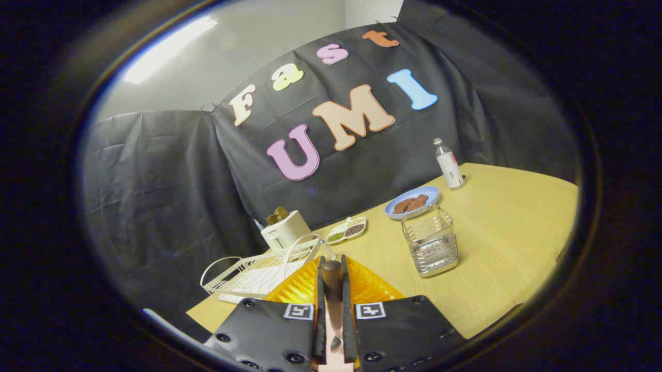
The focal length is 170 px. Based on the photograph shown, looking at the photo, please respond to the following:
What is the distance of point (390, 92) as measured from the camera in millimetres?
738

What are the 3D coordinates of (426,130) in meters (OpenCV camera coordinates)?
(0.464, -0.362, 0.721)

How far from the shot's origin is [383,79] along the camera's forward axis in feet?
2.384

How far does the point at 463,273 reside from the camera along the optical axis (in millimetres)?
175

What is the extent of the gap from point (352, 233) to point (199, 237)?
1000 mm

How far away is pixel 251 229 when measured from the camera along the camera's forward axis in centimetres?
110.2

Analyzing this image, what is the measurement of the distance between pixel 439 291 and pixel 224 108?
1.729 metres

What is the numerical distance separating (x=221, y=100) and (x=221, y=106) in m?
0.199

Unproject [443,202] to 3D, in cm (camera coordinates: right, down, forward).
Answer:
(34.3, 3.5, 46.0)

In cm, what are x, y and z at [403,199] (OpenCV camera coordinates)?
(26.9, 2.9, 63.2)

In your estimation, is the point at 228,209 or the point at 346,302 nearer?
the point at 346,302

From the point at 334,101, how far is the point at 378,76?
32.5 cm

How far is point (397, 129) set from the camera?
777 mm

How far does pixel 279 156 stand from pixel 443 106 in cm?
100.2

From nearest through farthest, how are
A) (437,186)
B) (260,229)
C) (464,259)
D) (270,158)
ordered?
(464,259), (437,186), (270,158), (260,229)

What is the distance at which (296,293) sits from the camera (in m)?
0.084

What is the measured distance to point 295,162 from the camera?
3.133ft

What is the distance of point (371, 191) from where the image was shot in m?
0.884

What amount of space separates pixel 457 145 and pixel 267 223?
129.3cm

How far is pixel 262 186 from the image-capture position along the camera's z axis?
3.432ft

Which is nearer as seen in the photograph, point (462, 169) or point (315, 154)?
point (462, 169)

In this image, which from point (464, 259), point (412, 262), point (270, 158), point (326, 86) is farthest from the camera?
point (270, 158)

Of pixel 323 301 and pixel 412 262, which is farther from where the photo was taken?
pixel 412 262
